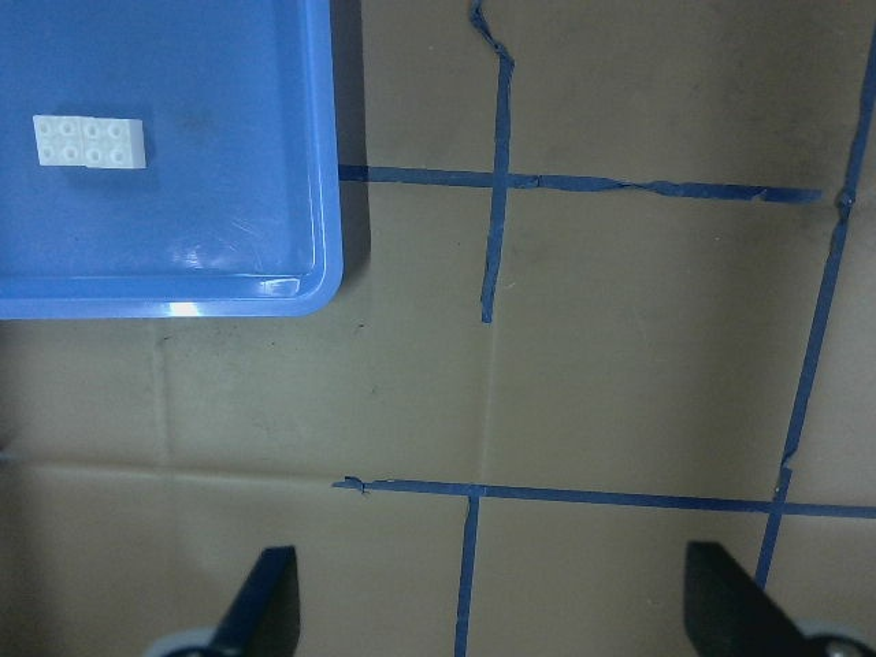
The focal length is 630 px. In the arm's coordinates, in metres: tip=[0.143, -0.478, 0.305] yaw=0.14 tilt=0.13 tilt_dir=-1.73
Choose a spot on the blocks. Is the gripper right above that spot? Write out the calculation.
Blocks: at (89, 141)
Spot straight below the gripper: (473, 318)
Offset right in the picture ~ -0.253 m
Offset up in the picture ~ 0.128 m
Picture right, in the arm's axes = (cos(yaw), sin(yaw)) = (cos(0.14), sin(0.14)) = (0.990, 0.140)
Picture up, in the arm's axes = (-sin(yaw), cos(yaw)) = (-0.140, 0.990)
Move = offset right * picture right + offset up * picture up = -0.253 * (0.990, 0.140) + 0.128 * (-0.140, 0.990) = (-0.268, 0.091) m
Goal = tip + move = (0.143, -0.478) + (-0.268, 0.091) = (-0.125, -0.387) m
Length of the move = sqrt((-0.268)**2 + 0.091**2) = 0.283 m
Lined up (within 0.02 m)? 0.283 >= 0.02, so no
